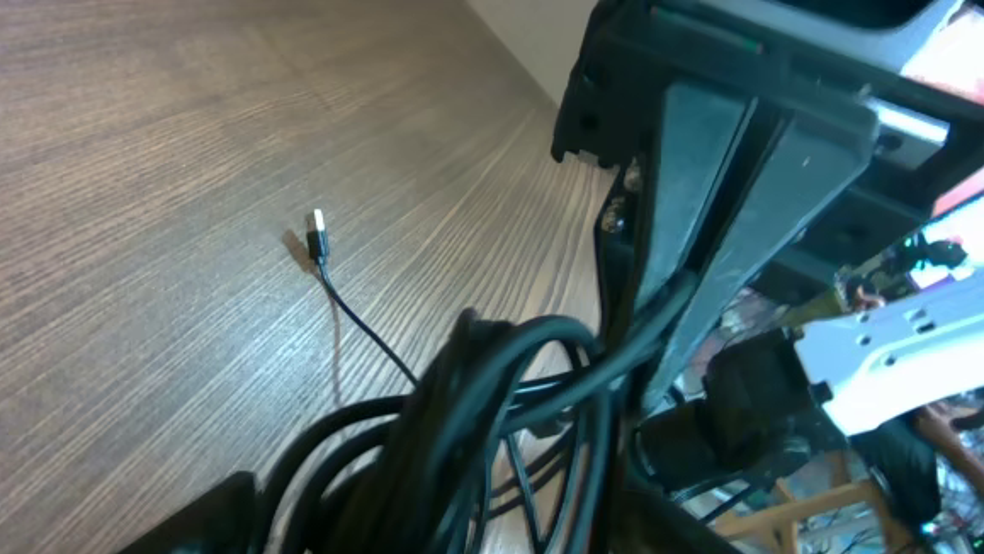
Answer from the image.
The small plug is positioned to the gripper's left.
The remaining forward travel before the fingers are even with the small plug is 0.280 m.
